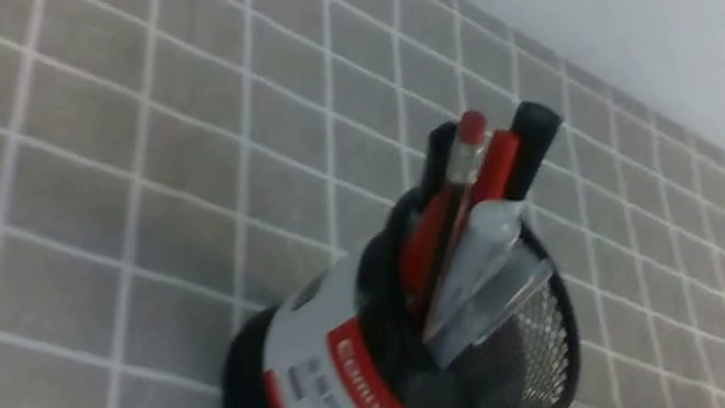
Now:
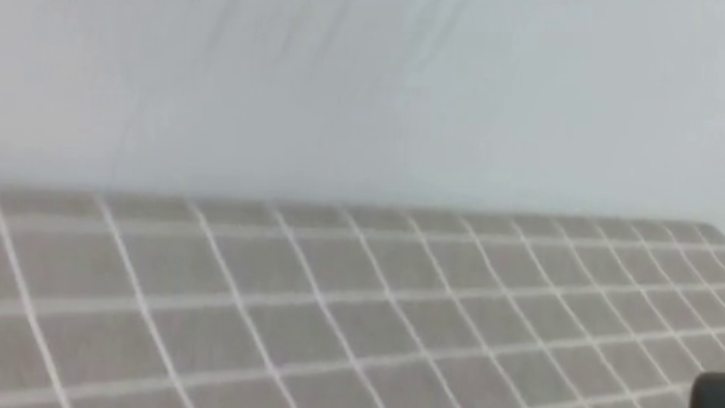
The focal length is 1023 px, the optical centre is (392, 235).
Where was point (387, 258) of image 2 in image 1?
[577, 104]
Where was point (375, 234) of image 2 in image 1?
[575, 84]
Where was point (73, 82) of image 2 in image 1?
out of view
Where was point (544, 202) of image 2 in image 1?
[724, 135]
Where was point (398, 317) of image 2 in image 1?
[567, 143]
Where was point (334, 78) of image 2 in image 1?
out of view
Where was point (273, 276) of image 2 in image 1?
[488, 67]
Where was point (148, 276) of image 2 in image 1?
[404, 19]
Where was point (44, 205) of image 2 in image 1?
out of view
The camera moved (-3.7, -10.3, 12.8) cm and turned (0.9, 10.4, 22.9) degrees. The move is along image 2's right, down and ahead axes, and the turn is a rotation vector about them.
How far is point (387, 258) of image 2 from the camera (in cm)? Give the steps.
Same point in image 1: (577, 104)
Lens distortion: small
Without the rotation = (577, 104) rotated by (-0.9, -10.4, -22.9) degrees = (333, 97)
Shift in y = 97 - 258 = -161 px
Pixels from centre = 97 - 235 = -138 px
Depth = (focal length * move down - pixels from centre * move ahead) / shift = (1023 * (-10.3) - (-138) * 12.8) / (-161) = (-10536.9 - (-1766.4)) / (-161) = -8770.5 / (-161) = 54.5 cm
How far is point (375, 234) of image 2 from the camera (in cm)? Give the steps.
Same point in image 1: (575, 84)
Lens distortion: small
Without the rotation = (575, 84) rotated by (-0.9, -10.4, -22.9) degrees = (323, 79)
Shift in y = 79 - 234 = -155 px
Pixels from centre = 79 - 235 = -156 px
Depth = (focal length * move down - pixels from centre * move ahead) / shift = (1023 * (-10.3) - (-156) * 12.8) / (-155) = (-10536.9 - (-1996.8)) / (-155) = -8540.1 / (-155) = 55.1 cm
